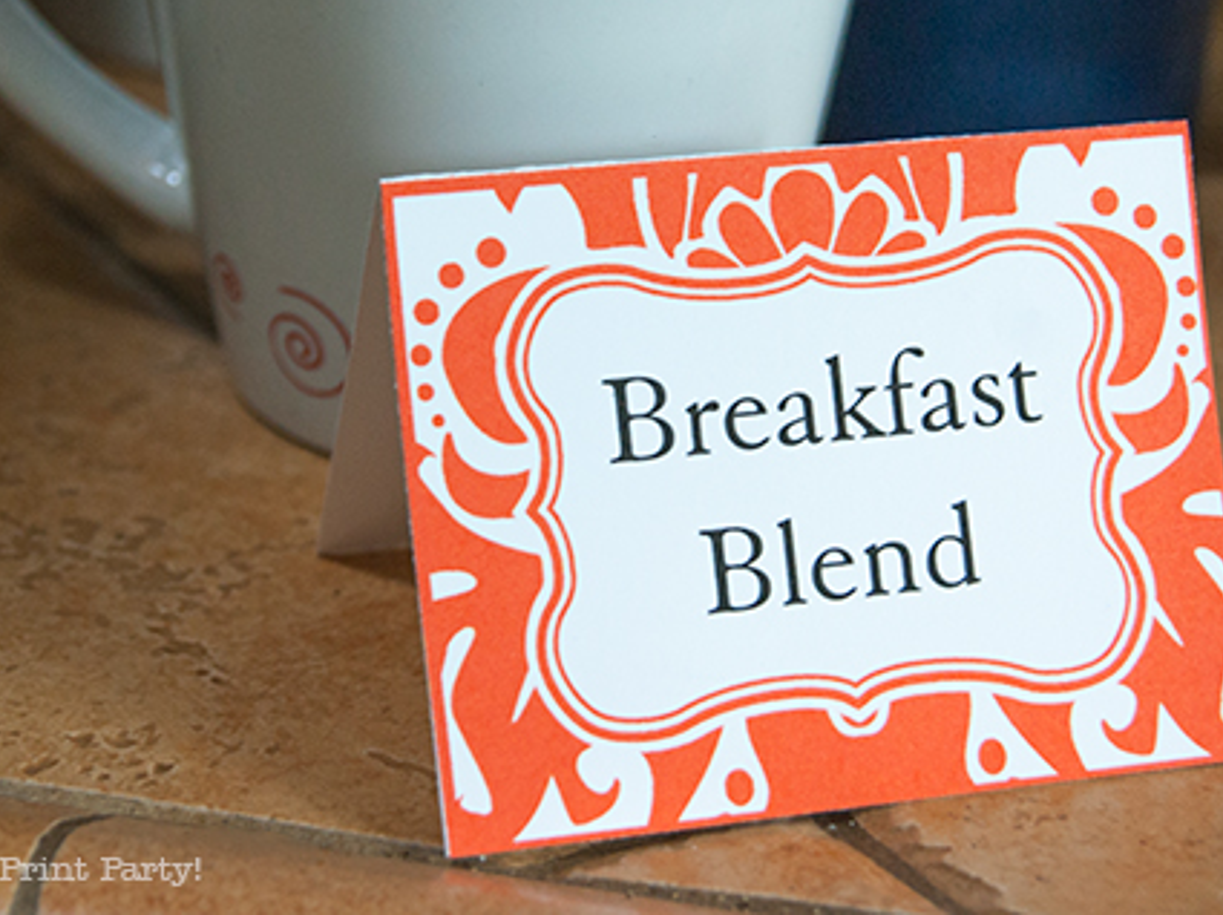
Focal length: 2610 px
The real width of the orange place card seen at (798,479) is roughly 9.6cm.
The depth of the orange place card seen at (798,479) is 28.1cm.
